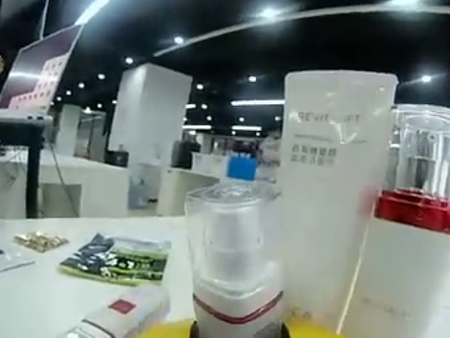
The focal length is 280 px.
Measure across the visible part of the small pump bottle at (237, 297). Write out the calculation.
Physical size ≈ 3.4 cm
Edge pixels: (192, 303), (283, 293)
Size in pixels = √((283 − 192)² + (303 − 293)²) = 92 px
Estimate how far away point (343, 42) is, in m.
2.914
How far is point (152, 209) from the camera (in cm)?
397.6
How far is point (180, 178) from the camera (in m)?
3.506
